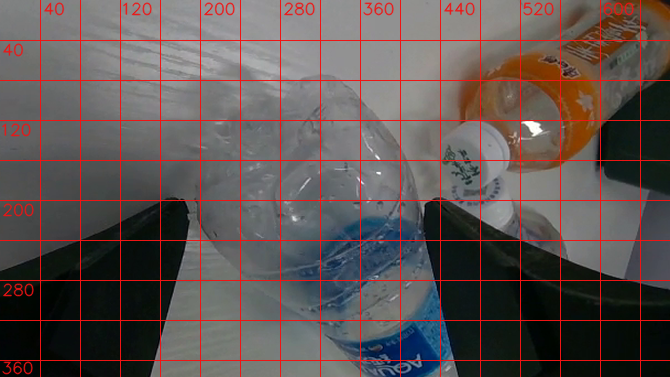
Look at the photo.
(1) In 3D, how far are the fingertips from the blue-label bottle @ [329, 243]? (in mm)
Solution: It's 19 millimetres.
